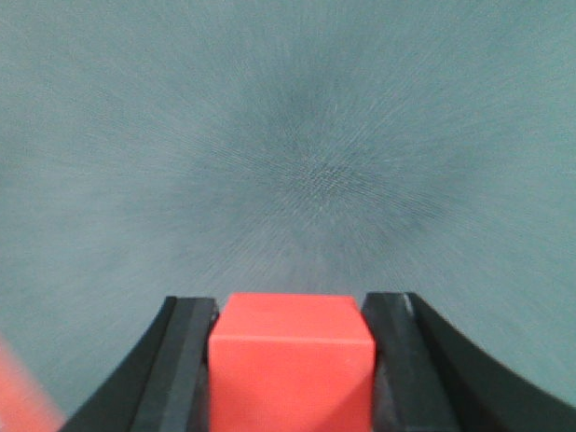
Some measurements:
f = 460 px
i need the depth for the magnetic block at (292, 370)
0.098 m
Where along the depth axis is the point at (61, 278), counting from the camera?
0.229 m
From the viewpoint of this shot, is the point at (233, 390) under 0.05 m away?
nope
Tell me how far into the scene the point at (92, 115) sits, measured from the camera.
0.238 m
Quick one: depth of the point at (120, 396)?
0.079 m
